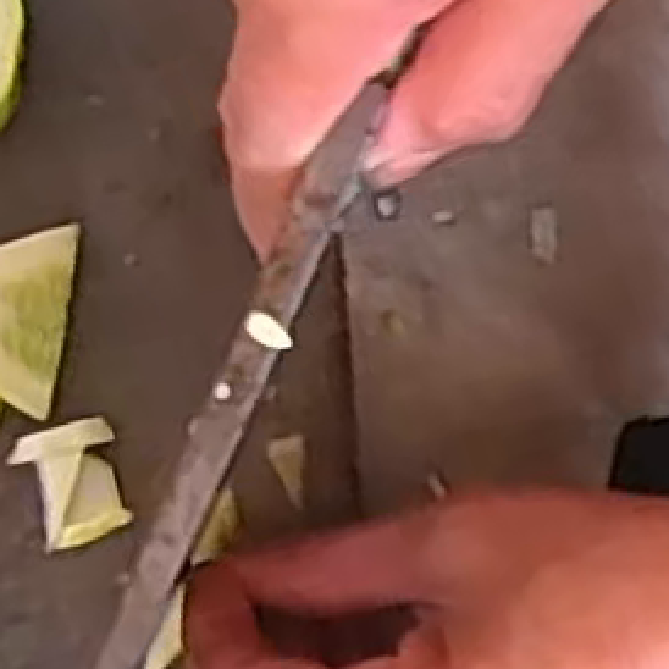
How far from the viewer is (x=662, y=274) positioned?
74.6 centimetres

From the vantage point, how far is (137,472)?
1.166 feet

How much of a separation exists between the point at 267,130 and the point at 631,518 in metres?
0.101

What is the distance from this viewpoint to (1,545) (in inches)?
13.90

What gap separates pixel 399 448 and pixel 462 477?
3.3 cm

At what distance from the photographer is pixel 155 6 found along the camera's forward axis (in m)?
0.379

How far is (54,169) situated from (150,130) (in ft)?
0.081

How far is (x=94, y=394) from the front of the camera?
0.359 metres

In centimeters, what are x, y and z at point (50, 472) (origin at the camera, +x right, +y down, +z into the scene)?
(-6.4, 3.1, 35.1)

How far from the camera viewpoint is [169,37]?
0.377 m

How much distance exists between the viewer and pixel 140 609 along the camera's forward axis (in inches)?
10.12

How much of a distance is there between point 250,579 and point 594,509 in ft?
0.246

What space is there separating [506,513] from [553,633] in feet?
0.100

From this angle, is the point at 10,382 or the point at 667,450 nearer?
the point at 10,382

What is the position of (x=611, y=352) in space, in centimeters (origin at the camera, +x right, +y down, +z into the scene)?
(13.2, 0.8, 74.6)

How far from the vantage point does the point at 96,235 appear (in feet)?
1.200

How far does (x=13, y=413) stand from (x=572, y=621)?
138mm

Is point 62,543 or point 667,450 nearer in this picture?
point 62,543

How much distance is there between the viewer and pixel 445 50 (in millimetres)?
257

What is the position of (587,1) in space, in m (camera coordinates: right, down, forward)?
(0.041, -0.054, 0.252)
